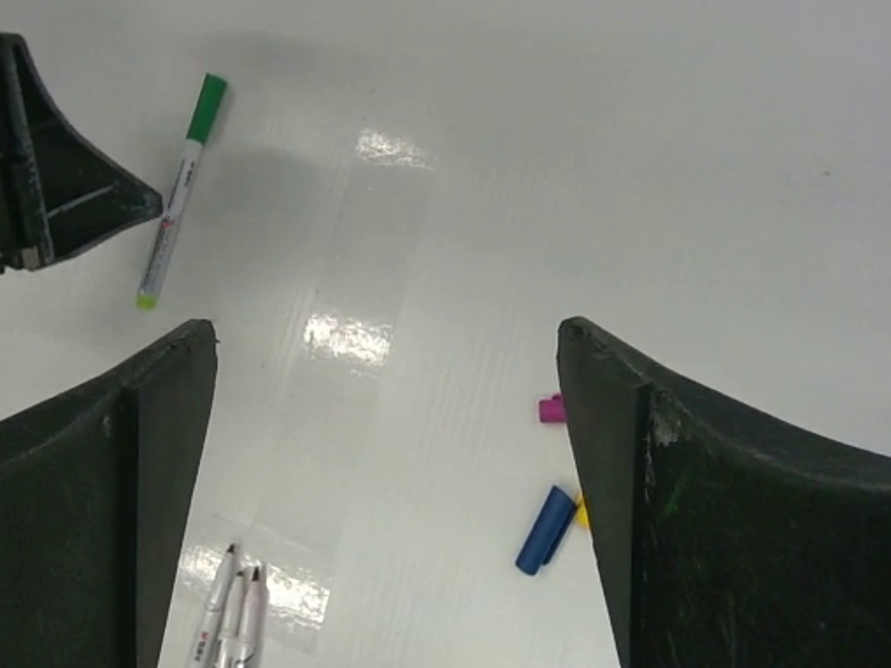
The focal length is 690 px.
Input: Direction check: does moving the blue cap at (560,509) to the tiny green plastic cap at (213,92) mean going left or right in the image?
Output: left
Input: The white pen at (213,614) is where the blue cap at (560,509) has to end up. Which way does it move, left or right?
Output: left
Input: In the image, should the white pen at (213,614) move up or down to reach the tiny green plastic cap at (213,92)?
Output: up
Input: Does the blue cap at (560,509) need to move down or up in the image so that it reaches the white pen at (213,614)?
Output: down
